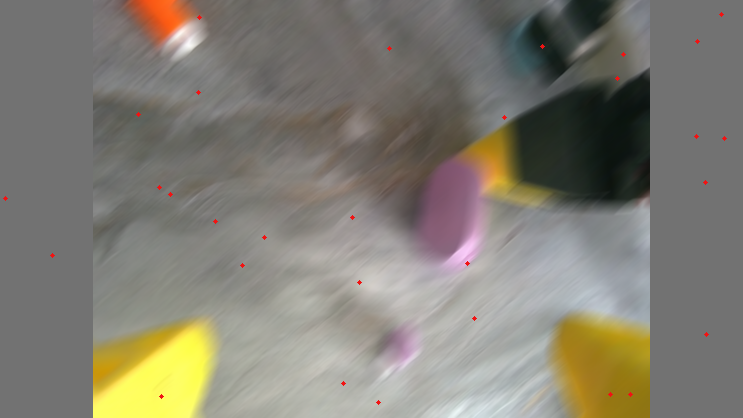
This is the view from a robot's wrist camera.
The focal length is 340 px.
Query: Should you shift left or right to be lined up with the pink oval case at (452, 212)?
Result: right
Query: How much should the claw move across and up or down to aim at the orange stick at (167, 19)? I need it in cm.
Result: 8.8 to the left, then 8.2 up
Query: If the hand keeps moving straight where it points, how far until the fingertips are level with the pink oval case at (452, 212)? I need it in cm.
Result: 9.4
